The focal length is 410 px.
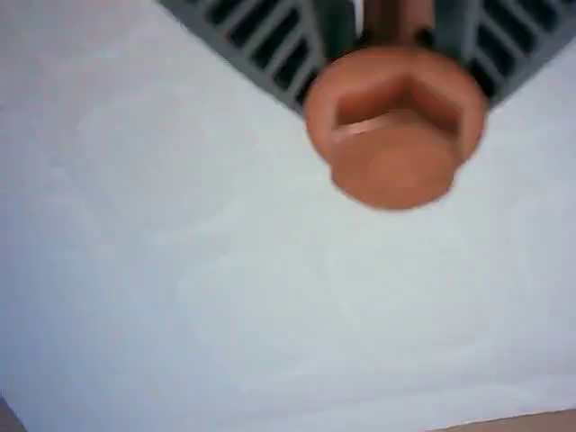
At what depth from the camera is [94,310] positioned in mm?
207

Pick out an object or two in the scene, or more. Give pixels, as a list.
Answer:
- copper-coloured bolt (393, 136)

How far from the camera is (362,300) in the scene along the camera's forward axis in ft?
0.85

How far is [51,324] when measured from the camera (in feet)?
0.65
